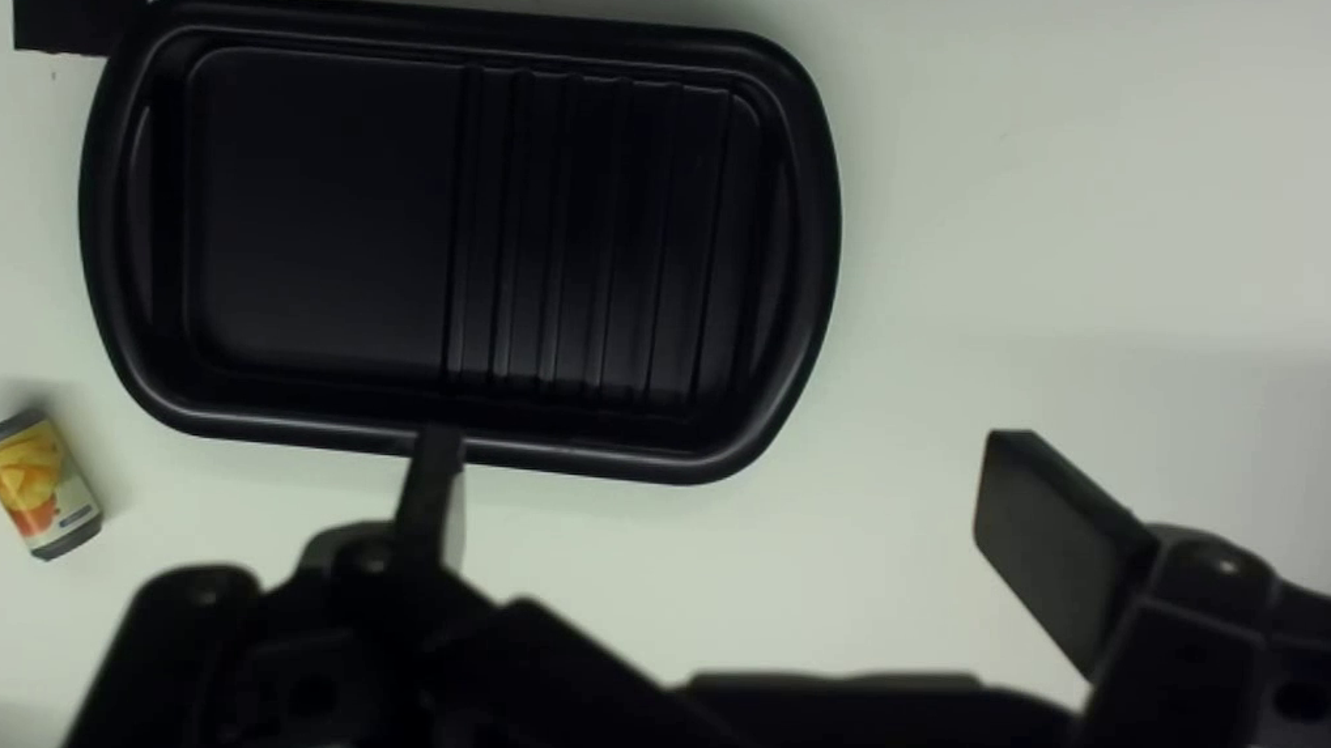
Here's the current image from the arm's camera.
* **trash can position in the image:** can't see any trash can
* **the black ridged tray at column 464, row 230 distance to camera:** 33.8 centimetres
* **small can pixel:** column 38, row 485
